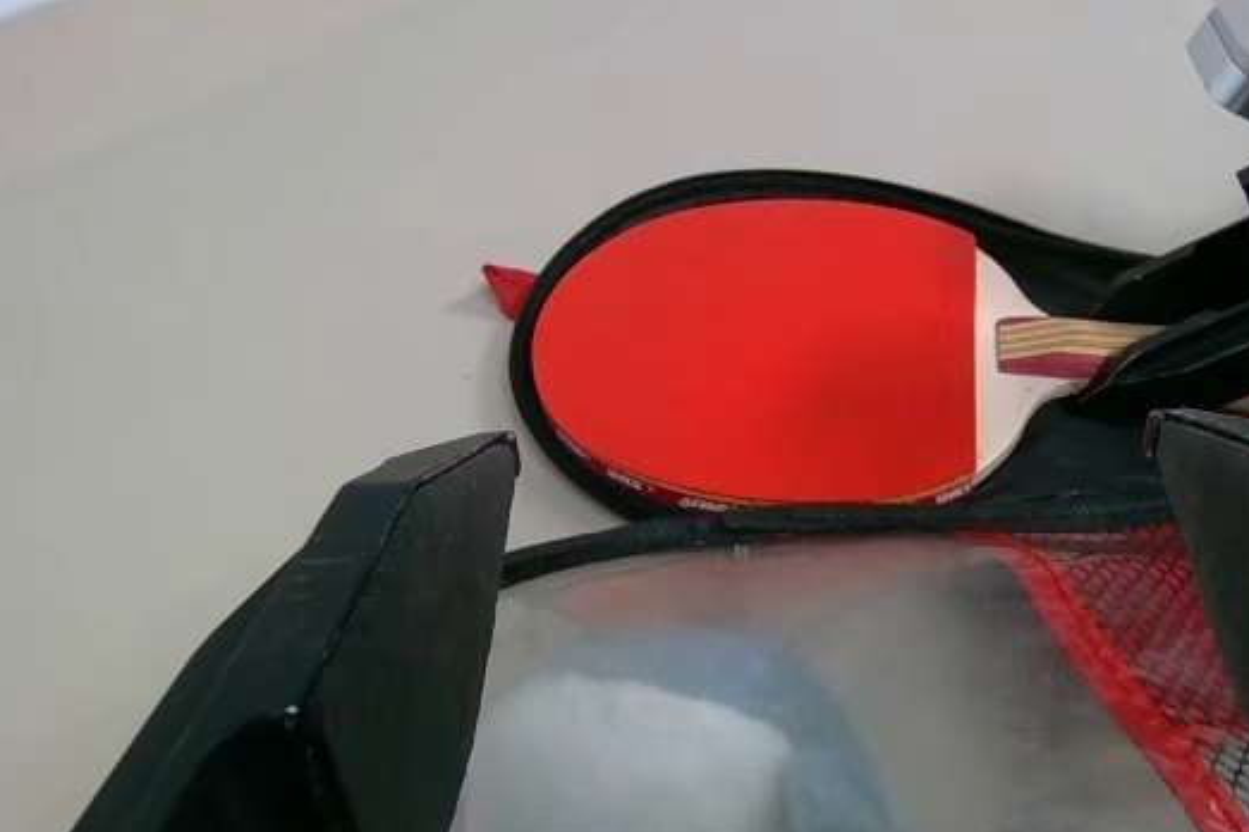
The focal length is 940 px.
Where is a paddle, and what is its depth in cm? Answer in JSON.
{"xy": [759, 355], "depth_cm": 29.8}
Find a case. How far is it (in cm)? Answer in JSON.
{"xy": [1097, 280], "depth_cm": 32.5}
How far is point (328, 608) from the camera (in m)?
0.065
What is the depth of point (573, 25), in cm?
47.9
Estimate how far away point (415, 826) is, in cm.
7.2
